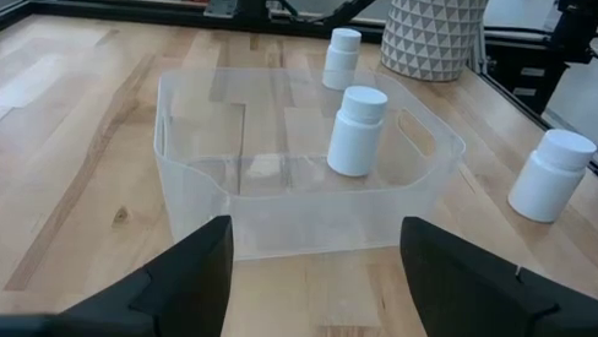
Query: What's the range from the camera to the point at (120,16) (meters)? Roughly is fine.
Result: ~0.63 m.
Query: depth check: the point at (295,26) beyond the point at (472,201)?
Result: Yes.
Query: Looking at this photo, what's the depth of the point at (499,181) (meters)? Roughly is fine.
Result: ~0.38 m.
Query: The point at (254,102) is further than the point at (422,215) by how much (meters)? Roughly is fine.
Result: ~0.07 m.
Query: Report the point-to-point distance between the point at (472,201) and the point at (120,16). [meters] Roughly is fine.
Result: ~0.59 m.
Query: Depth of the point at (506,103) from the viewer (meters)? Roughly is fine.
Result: ~0.54 m.
